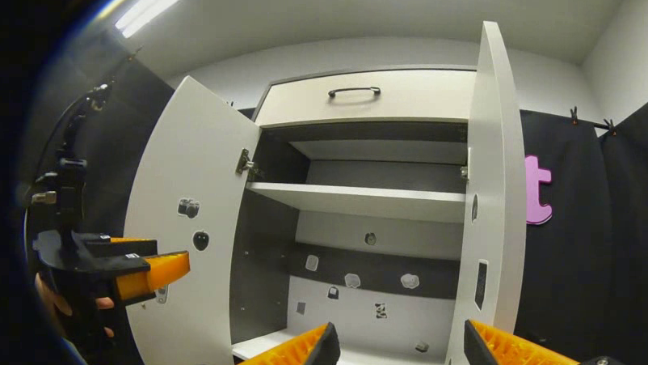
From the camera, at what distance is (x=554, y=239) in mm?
525

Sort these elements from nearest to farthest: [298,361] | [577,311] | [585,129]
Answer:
[298,361], [577,311], [585,129]

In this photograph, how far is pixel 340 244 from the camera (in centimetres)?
70.4

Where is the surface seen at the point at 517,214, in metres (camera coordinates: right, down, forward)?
(0.105, 0.018, 0.112)

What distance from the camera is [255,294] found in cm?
60.4

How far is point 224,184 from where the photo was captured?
0.510 meters

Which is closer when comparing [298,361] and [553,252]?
[298,361]

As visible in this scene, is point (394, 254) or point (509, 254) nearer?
point (509, 254)

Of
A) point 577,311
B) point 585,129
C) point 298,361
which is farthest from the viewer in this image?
point 585,129

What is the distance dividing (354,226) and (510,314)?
0.616 m

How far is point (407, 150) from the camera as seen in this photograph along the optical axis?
1.873 feet

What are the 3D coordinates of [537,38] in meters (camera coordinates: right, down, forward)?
(1.391, -1.289, 1.110)

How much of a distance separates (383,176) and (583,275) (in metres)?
0.722

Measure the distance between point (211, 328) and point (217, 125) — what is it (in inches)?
18.54

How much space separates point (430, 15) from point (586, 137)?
4.609 ft

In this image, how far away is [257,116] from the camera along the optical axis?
621 millimetres

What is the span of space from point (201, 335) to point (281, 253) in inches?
13.84

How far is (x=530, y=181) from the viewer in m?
0.621

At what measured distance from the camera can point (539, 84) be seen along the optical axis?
111.0 centimetres

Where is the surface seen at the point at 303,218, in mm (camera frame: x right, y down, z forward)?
(-65, 120, 781)

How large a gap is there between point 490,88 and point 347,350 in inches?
29.17

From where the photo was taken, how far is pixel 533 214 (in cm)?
58.9

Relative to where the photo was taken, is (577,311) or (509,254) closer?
(509,254)
